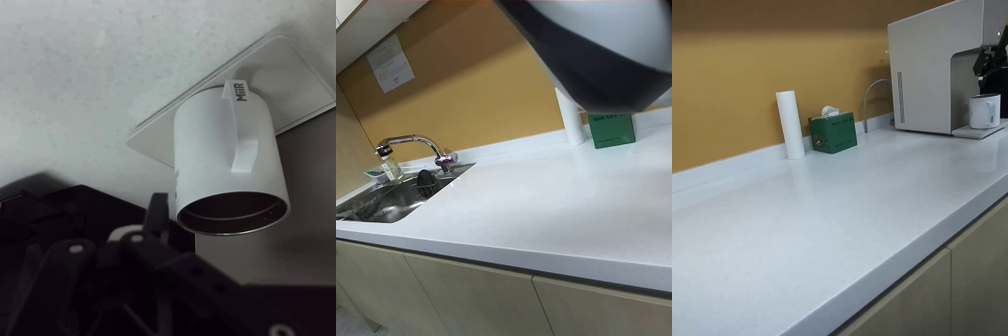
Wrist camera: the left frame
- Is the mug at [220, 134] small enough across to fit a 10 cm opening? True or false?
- true
